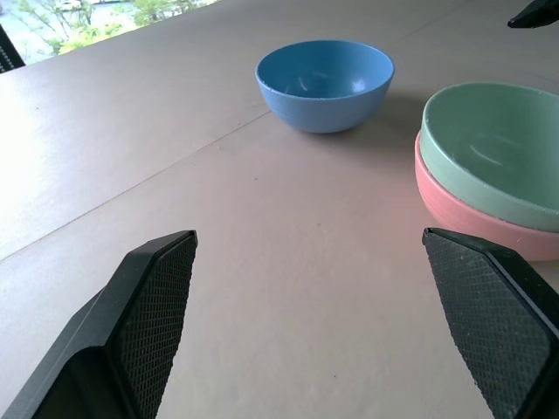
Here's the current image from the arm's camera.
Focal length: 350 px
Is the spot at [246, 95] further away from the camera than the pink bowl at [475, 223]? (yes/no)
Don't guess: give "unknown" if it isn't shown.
yes
